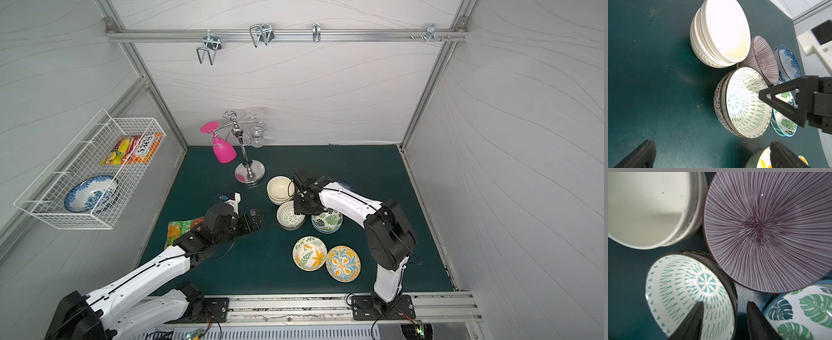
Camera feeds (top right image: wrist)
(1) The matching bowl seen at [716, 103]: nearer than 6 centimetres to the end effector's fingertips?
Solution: no
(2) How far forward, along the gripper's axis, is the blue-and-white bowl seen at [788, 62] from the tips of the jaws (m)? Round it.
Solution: Looks like 0.29 metres.
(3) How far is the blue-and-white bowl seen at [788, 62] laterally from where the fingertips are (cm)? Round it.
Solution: Estimate: 23 centimetres right.
